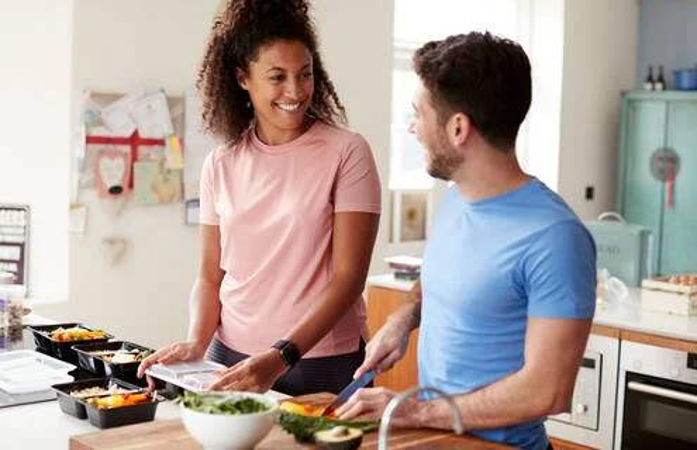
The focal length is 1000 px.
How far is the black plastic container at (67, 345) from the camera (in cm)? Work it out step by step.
Endpoints: (29, 326), (113, 336)
True span: about 21.6 cm
Apparent span = sqrt((113 - 29)^2 + (336 - 326)^2) = 85 px
Distance from the camera = focal length * true span / apparent span = 1000 * 21.6 / 85 = 254.1 cm
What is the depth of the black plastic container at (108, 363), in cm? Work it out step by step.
Endpoints: (73, 347), (140, 362)
True span: about 16.3 cm
Apparent span = sqrt((140 - 73)^2 + (362 - 347)^2) = 69 px
Distance from the camera = focal length * true span / apparent span = 1000 * 16.3 / 69 = 236.2 cm
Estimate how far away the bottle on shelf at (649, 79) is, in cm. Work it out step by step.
Endpoints: (649, 65), (649, 90)
True span: about 17.0 cm
Apparent span = 90 - 65 = 25 px
Distance from the camera = focal length * true span / apparent span = 1000 * 17.0 / 25 = 680.0 cm
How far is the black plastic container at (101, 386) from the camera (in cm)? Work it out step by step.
Endpoints: (58, 404), (140, 387)
True span: about 17.6 cm
Apparent span = sqrt((140 - 58)^2 + (404 - 387)^2) = 84 px
Distance from the camera = focal length * true span / apparent span = 1000 * 17.6 / 84 = 209.5 cm
